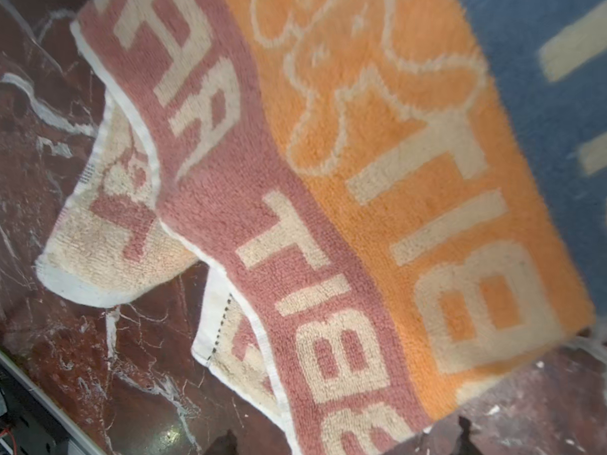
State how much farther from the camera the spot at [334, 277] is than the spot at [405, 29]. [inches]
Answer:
roughly 1.5 in
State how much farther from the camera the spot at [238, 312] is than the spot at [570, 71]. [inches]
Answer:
roughly 3.5 in
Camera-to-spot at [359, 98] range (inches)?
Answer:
roughly 4.3 in
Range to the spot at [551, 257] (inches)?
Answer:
roughly 3.8 in
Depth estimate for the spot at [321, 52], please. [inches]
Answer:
roughly 4.5 in
